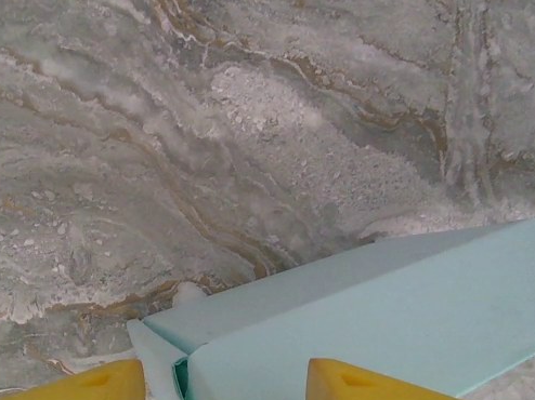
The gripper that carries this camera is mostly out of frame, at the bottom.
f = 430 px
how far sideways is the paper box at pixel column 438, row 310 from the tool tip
Close to 2.7 in to the right.
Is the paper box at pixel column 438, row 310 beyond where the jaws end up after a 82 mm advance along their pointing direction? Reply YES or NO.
NO.
